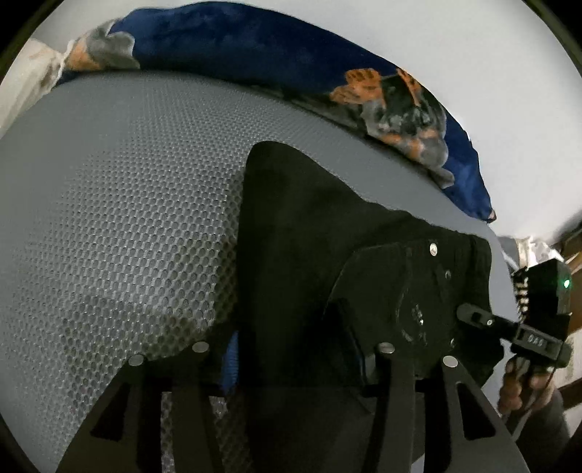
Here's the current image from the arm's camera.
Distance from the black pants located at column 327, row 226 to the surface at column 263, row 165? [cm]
Approximately 5.4 cm.
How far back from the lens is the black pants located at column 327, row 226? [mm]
The depth is 133 mm.
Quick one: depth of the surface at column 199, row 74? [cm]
It's 19.6 cm away.
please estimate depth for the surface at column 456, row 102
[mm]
Looks like 280 mm.
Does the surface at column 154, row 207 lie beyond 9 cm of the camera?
yes
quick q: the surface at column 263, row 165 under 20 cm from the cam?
yes
